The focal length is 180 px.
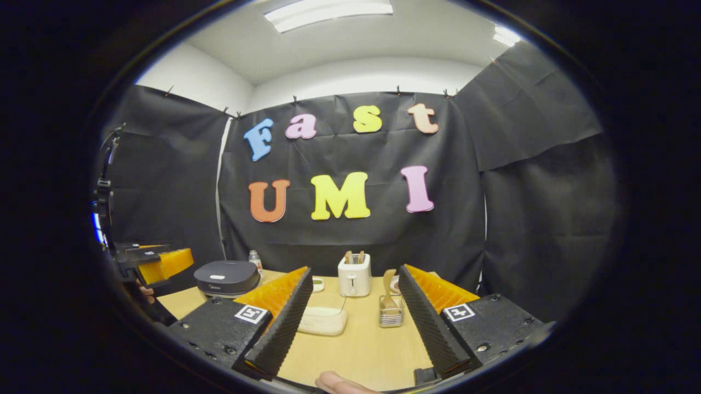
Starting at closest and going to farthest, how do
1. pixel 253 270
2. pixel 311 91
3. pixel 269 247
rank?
pixel 253 270, pixel 269 247, pixel 311 91

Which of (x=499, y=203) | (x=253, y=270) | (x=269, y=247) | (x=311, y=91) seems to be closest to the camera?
(x=253, y=270)

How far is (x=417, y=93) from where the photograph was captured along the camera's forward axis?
112.8cm

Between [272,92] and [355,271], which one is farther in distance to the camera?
[272,92]

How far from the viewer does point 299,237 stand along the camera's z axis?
103.7 centimetres

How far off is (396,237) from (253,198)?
97.7 cm

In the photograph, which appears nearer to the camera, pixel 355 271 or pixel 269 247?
pixel 355 271

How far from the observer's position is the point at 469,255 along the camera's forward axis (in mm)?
883

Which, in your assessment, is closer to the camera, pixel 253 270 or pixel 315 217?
pixel 253 270

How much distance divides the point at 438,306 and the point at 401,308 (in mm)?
477

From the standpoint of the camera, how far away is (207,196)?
87.0 centimetres

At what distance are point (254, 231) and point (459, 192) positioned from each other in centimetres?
136.8

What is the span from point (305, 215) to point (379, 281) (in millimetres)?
613

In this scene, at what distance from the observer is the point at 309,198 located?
1.073 m

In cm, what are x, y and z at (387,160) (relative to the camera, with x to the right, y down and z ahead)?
(22.1, -29.4, 107.2)

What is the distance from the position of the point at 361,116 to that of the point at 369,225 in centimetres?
87.2

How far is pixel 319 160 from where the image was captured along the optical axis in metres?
1.119

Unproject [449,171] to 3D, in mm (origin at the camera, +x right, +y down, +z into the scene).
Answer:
(618, -212, 984)

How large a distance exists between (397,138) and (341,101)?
58.2 cm

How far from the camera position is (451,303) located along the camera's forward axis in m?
0.076

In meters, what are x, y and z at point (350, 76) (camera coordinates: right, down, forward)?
(-0.017, -1.341, 1.281)

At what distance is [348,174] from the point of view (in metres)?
1.090

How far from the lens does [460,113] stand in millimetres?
1005
